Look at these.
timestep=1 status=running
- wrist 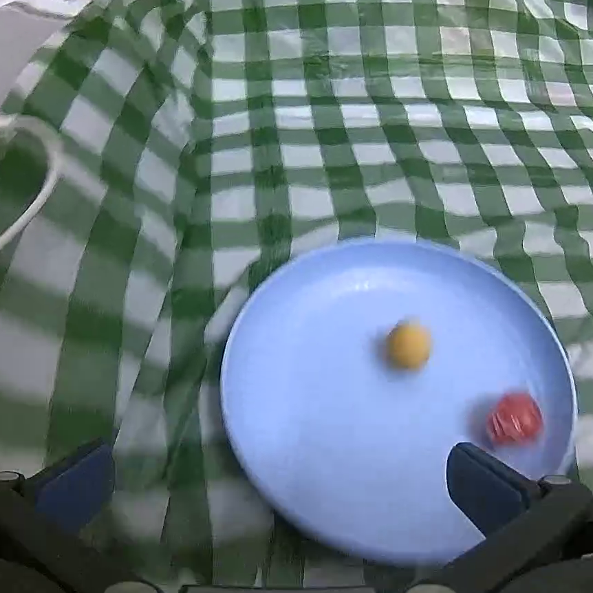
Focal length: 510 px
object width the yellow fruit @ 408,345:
2.7 cm.
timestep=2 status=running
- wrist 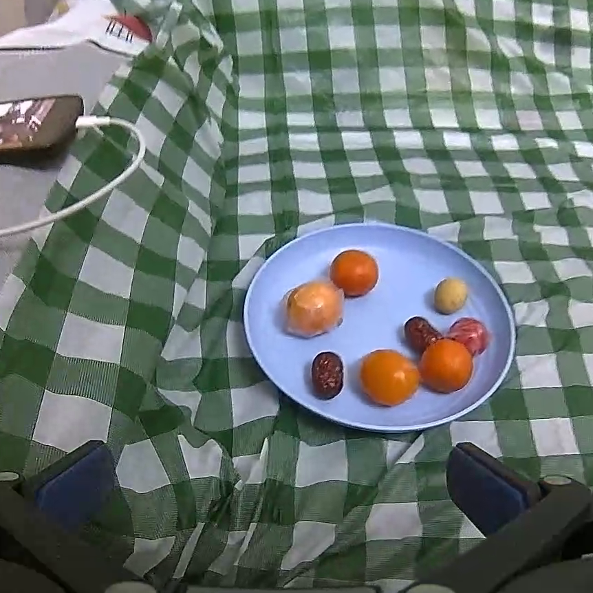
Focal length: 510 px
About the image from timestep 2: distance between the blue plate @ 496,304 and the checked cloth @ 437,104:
35.8 cm.
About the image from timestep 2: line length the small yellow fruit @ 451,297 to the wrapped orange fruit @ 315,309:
11.1 cm.
